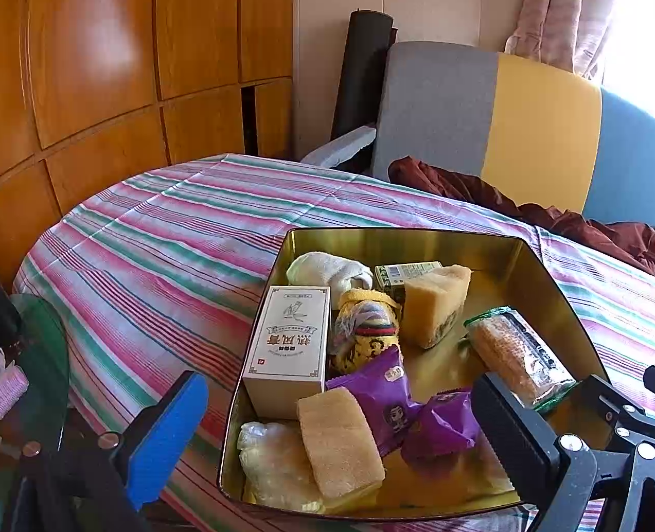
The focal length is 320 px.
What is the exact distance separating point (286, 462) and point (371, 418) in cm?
6.0

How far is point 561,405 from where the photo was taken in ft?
0.652

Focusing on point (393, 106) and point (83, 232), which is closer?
point (83, 232)

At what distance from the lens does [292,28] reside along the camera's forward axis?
1.131 m

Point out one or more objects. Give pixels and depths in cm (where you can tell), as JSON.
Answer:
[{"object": "white box", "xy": [289, 342], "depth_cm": 20.6}, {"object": "yellow toy", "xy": [367, 332], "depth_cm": 22.1}, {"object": "rolled white cloth", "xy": [328, 270], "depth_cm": 29.0}, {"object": "clear bag", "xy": [274, 466]}, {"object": "glass side table", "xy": [40, 384]}, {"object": "pale cake block", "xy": [436, 304], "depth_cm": 24.0}]

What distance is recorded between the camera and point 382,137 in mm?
1010

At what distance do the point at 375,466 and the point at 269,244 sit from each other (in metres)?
0.314

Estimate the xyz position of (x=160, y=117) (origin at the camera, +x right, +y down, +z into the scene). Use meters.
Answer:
(-0.488, -0.437, 0.753)

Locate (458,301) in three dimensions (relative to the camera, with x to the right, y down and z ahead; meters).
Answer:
(0.115, 0.030, 0.259)

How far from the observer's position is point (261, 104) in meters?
1.118

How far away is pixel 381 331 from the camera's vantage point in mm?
219

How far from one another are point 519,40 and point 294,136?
3.604 ft

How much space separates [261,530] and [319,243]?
0.914ft

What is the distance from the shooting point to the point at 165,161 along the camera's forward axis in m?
0.829

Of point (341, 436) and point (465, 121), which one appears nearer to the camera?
point (341, 436)

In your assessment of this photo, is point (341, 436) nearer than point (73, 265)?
Yes

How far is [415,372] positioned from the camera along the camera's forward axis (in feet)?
0.801

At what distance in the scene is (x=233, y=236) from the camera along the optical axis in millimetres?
421
